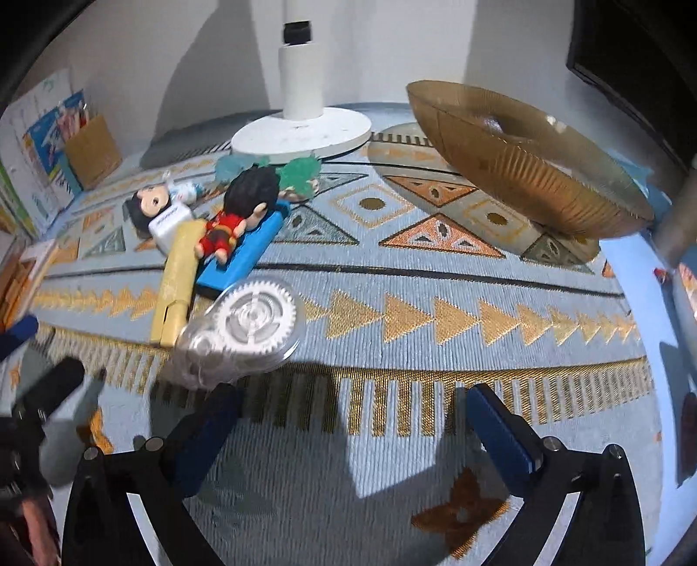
As far as I can tell, the surface at (x=570, y=282) is 148 mm from the camera.
From where the picture was taken, the surface at (x=529, y=422) is about 101 mm away.
The surface at (x=445, y=197) appears at a camera distance of 193 mm.
Of the surface at (x=358, y=453) and the surface at (x=277, y=263), the camera is closer to the surface at (x=358, y=453).
The estimated distance from the surface at (x=498, y=288) to the surface at (x=529, y=422) is 80 mm.
The straight-line distance between the surface at (x=150, y=216) and the surface at (x=570, y=282) is 319 mm.
The distance between the lens and the surface at (x=498, y=288) is 145 mm.
The estimated depth of the surface at (x=150, y=216) from the camera is 154 mm.
